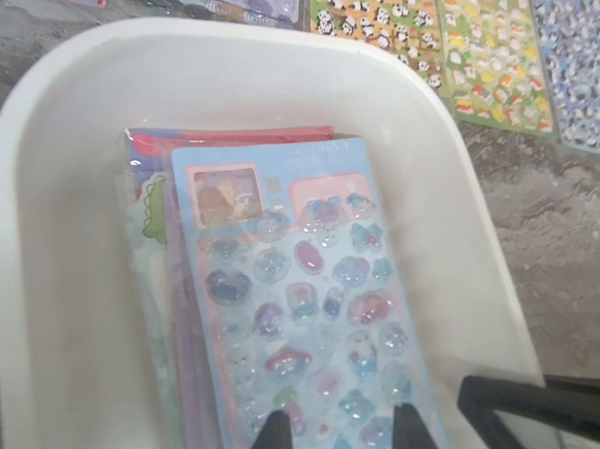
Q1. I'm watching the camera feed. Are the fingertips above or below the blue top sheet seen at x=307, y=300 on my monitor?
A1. below

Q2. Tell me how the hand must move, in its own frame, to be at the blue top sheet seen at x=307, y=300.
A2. left by 0.6 inches, down by 0.8 inches, forward by 2.5 inches

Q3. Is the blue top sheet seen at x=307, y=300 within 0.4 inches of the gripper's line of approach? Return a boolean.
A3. false

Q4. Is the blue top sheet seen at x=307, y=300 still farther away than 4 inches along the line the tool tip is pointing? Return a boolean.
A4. false

